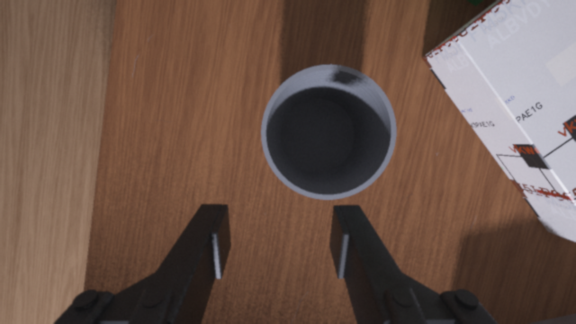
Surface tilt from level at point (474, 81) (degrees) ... 90
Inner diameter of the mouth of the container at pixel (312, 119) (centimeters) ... 6
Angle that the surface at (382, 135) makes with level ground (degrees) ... 90
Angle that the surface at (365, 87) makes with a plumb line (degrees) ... 1
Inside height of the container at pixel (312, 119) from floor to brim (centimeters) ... 9
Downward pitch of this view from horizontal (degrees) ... 84
